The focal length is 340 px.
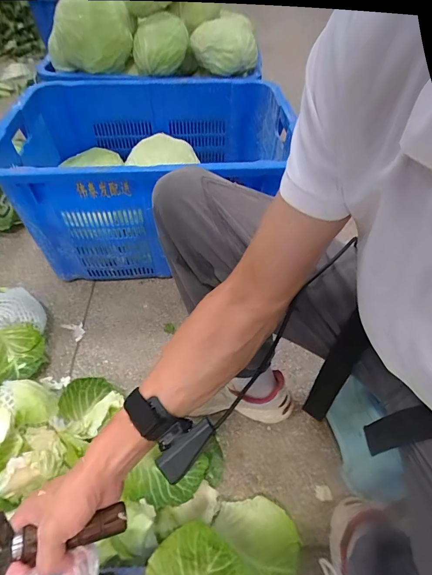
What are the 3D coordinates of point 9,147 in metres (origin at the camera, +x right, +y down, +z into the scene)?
(-0.465, -0.316, 0.772)

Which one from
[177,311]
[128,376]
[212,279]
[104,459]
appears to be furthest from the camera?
[177,311]

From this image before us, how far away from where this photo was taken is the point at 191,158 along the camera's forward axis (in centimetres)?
96.3

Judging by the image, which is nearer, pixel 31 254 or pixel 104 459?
pixel 104 459

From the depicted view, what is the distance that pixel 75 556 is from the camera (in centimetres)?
33.4

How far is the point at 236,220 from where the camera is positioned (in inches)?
17.36

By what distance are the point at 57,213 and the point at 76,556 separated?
0.625 metres

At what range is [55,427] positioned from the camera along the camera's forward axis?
635 mm

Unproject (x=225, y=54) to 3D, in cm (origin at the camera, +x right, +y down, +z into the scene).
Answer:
(2.6, -63.7, 93.5)

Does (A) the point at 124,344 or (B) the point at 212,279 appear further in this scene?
(A) the point at 124,344

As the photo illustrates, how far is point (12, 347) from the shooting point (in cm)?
79.0

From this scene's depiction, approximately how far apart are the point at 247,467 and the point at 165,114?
935mm

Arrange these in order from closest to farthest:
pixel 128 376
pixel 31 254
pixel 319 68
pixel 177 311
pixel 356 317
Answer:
pixel 319 68 < pixel 356 317 < pixel 128 376 < pixel 177 311 < pixel 31 254

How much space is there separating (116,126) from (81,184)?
412 mm

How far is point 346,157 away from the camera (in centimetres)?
24.4

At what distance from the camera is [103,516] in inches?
13.90

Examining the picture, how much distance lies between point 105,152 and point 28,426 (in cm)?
73.3

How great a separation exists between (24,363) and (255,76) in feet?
3.249

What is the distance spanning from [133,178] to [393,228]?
53.7 cm

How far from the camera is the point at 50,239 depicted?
801 mm

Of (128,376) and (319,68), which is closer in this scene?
(319,68)

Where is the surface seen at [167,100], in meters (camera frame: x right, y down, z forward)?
(-0.138, -0.536, 0.981)

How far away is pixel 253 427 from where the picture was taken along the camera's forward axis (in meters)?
0.699
